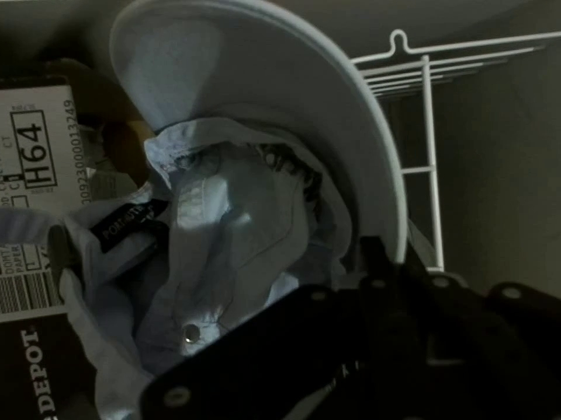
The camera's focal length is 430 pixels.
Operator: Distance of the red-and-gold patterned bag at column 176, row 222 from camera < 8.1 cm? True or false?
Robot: I can't find the red-and-gold patterned bag in this picture.
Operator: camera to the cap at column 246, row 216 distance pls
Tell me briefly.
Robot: Roughly 19.8 cm from the viewpoint.
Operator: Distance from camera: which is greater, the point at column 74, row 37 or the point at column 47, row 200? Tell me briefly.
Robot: Probably the point at column 74, row 37.
